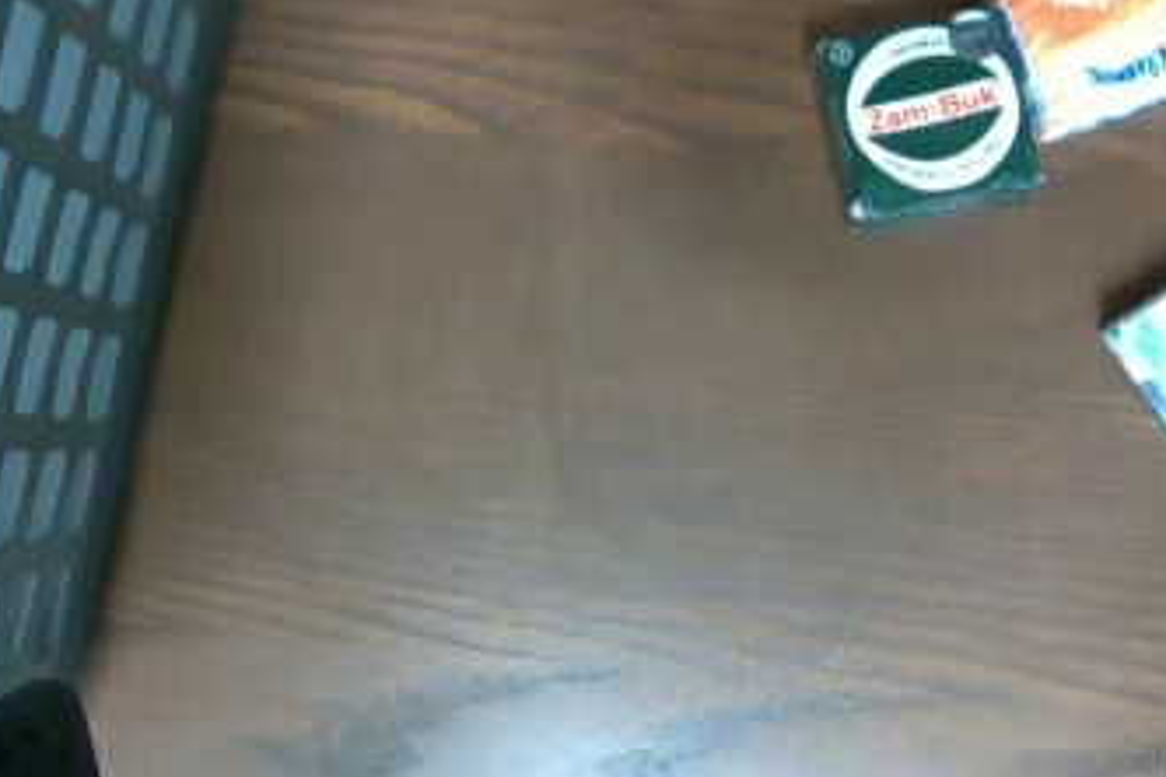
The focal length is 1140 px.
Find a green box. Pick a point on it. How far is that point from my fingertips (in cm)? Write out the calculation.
Where the fingertips would meet: pixel (618, 747), depth ~ 9.5 cm
Green box: pixel (919, 85), depth ~ 37.3 cm
Ahead = object depth - fingertip depth = 37.3 - 9.5 = 27.8 cm
Right of the fingertips ~ 9.6 cm
Down from the fingertips ~ -11.9 cm
Total distance = sqrt(ahead**2 + right**2 + down**2) = sqrt(27.8**2 + 9.6**2 + (-11.9)**2) = 31.7 cm
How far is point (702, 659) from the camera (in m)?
0.379
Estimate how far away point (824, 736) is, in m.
0.374
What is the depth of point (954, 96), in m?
0.371
